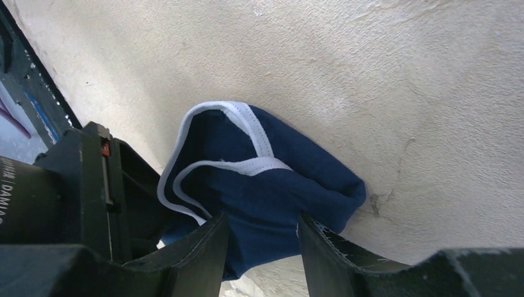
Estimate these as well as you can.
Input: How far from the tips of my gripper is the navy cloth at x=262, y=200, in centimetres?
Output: 1.1 cm
